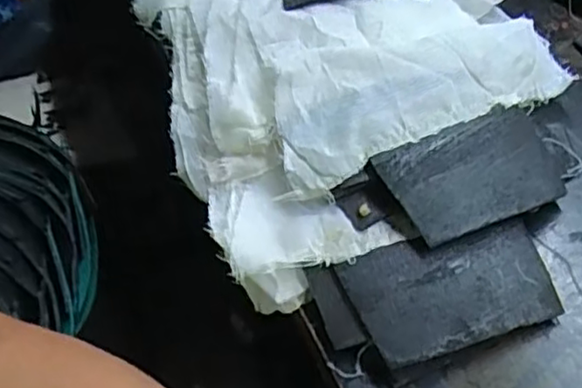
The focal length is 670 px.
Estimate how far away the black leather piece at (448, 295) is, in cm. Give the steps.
Opposite edges: (359, 319), (541, 258)
True span ≈ 10.4 cm
Span in the image = √((541 − 359)² + (319 − 258)²) = 192 px
Depth = focal length × true span / span in the image = 670 × 10.4 / 192 = 36.3 cm
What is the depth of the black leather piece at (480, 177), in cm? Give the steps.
Opposite edges: (396, 201), (544, 144)
True span ≈ 9.1 cm
Span in the image = √((544 − 396)² + (201 − 144)²) = 159 px
Depth = focal length × true span / span in the image = 670 × 9.1 / 159 = 38.3 cm
